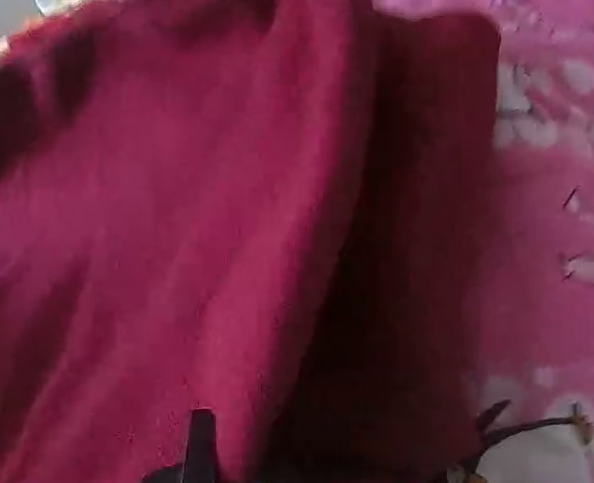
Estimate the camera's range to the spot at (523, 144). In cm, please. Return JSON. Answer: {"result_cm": 16.5}
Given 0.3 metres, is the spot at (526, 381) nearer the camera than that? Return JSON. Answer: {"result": true}
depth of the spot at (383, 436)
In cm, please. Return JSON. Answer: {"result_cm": 13.1}
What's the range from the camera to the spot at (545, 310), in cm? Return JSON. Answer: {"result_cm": 14.0}
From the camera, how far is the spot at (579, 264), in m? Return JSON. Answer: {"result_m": 0.141}
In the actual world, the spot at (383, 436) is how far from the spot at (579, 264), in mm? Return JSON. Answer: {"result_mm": 77}
